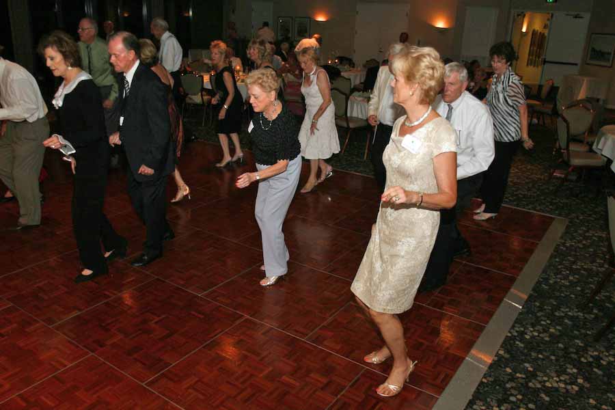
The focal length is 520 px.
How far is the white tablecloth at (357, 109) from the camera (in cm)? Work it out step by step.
Opposite edges: (357, 95), (357, 118)
Actual span: about 33.7 cm
Apparent span = 118 - 95 = 23 px
Distance = focal length * actual span / apparent span = 520 * 33.7 / 23 = 761.9 cm
